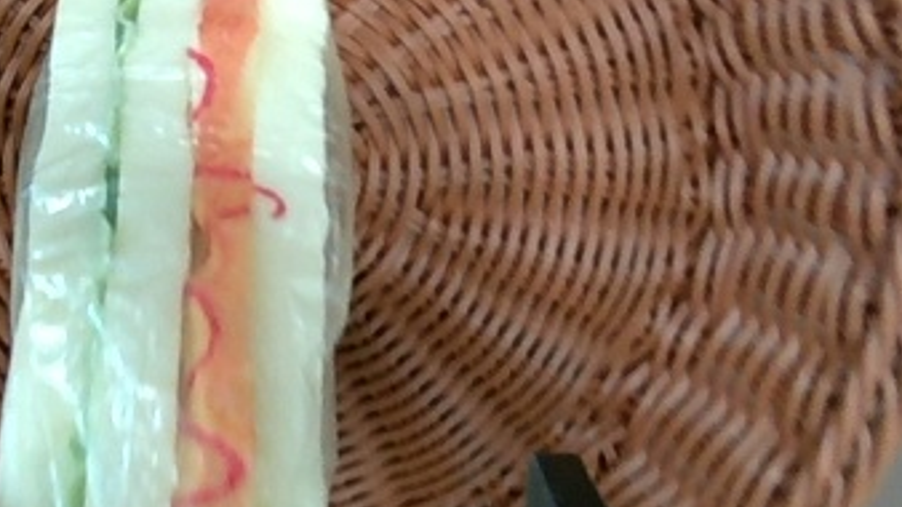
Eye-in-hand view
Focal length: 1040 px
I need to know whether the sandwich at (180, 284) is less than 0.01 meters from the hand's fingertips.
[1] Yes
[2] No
[2]
